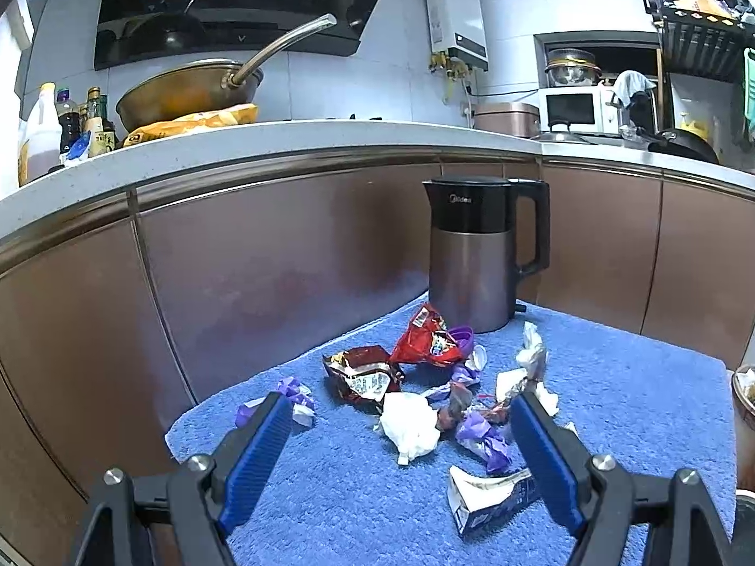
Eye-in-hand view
Input: After turning this image 90 degrees to the left, is the black handle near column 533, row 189 in the bottom or top half?
Output: Top.
Input: If paint floods the photo upward from the bottom, does the red snack wrapper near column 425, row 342 stay clear of it longer than the black handle?
Output: No.
Input: Would the black handle mostly fit inside a crop of the image's right half?
Output: Yes.
Input: If claim one is that the electric kettle is narrower than the white tissue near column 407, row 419 and claim two is that the electric kettle is wider than the white tissue, which is mistaken, claim two or claim one?
Output: Claim one.
Input: A graduated filter darkens the photo progressively toward its bottom edge. Which of the white tissue or the electric kettle gets darkened more?
Output: The white tissue.
